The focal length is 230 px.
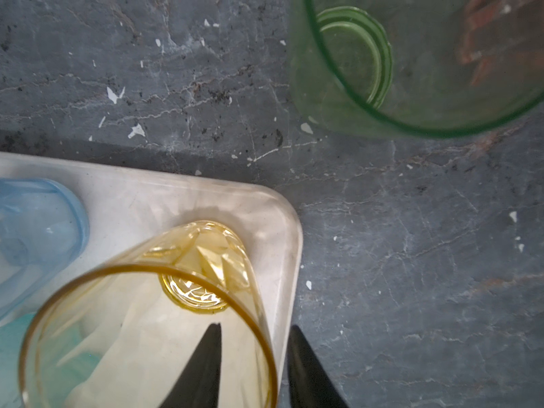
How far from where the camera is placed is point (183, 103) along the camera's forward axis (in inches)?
5.62

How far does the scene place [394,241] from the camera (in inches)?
6.81

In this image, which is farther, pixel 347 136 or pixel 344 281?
pixel 344 281

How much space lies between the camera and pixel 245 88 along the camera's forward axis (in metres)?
0.144

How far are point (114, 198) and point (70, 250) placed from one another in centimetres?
4.0

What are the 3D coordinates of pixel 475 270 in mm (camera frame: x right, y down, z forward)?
(151, 46, 183)

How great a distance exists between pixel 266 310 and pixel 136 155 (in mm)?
137

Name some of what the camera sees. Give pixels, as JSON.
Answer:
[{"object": "amber glass", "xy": [154, 318]}]

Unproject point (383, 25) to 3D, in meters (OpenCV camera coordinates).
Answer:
(0.067, -0.101, 0.145)

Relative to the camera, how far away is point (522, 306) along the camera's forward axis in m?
0.192

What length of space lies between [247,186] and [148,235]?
76 mm

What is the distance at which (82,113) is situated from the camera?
138 mm

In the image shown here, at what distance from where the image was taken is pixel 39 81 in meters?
0.133

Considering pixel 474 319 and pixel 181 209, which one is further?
pixel 474 319

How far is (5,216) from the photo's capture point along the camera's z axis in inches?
3.82

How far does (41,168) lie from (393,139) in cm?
23.1

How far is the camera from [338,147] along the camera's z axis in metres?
0.156
